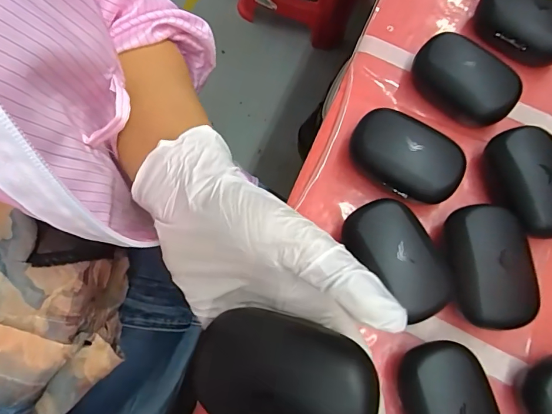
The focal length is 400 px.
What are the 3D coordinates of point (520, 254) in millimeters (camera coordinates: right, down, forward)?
(166, 33, 270)

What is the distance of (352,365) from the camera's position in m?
0.173

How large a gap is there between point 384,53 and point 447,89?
2.77 inches

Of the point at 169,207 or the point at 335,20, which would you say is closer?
the point at 169,207

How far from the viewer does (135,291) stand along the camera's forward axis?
328mm

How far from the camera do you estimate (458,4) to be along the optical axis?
0.370m

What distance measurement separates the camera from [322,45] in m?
1.266

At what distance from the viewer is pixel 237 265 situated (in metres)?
0.184

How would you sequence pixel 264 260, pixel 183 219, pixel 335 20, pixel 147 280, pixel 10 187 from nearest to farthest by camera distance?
pixel 10 187
pixel 264 260
pixel 183 219
pixel 147 280
pixel 335 20

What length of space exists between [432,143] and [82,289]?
0.249 m

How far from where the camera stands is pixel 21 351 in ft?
0.611

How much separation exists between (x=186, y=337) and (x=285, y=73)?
1146 millimetres

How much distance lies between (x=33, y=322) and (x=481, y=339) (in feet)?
0.927

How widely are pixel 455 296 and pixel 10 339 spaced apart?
25.7 centimetres

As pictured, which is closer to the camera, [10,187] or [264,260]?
[10,187]

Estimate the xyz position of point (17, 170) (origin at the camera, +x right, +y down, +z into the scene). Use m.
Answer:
(-0.087, -0.012, 0.133)

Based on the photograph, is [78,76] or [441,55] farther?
[441,55]

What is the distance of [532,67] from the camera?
1.166ft

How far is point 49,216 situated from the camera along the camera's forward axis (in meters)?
0.154

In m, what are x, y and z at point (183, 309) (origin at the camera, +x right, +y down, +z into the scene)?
(-0.084, 0.093, 0.361)

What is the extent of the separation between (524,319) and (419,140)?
0.140 m

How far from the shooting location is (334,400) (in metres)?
0.169

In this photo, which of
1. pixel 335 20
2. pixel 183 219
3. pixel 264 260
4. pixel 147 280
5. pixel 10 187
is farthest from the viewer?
pixel 335 20
